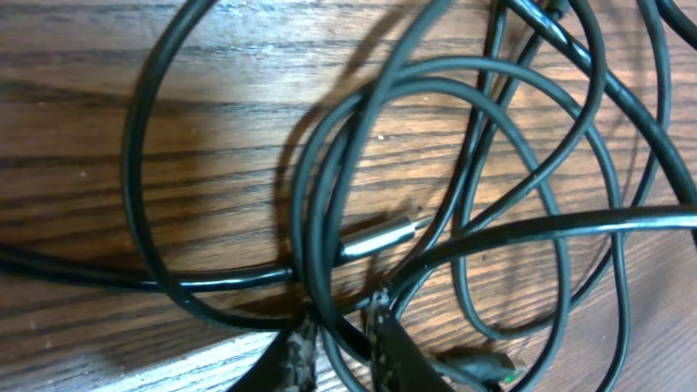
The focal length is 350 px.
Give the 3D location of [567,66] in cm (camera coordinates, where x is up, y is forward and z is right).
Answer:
(4.8, 12.9, 8.1)

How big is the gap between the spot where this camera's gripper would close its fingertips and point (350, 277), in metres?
0.016

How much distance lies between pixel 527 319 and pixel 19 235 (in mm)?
176

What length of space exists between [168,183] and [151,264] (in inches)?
0.72

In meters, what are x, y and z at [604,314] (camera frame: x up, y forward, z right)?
(-0.064, 0.191, 0.139)

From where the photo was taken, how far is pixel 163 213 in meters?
0.079

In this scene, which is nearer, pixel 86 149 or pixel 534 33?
pixel 86 149

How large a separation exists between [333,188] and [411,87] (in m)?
0.034

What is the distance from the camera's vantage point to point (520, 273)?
0.147 m

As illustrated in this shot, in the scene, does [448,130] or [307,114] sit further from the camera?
[448,130]

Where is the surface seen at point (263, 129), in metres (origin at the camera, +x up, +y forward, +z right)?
(0.016, 0.085, -0.021)

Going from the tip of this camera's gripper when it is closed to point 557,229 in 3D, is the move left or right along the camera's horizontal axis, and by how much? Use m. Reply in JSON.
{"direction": "right", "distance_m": 0.045}

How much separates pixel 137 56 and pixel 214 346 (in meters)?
0.072

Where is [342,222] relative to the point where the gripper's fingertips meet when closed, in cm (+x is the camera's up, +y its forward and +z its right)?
(2.6, 0.6, -0.1)

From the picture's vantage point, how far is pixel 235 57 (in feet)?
0.258

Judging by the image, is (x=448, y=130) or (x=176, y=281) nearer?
(x=176, y=281)

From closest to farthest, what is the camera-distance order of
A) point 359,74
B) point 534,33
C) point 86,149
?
point 86,149
point 359,74
point 534,33

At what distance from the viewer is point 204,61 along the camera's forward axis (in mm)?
76

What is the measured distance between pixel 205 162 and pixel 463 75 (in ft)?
0.259

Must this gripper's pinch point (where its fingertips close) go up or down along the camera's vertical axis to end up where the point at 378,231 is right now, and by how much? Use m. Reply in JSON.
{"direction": "up", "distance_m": 0.024}

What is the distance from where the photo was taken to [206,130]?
80 millimetres

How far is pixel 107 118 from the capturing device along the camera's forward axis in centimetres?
7.0

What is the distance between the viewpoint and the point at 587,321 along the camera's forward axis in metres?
0.184

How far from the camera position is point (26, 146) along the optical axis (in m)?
0.066

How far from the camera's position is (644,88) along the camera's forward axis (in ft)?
0.510

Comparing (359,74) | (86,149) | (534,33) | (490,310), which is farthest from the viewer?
(490,310)

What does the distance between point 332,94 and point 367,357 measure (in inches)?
2.98
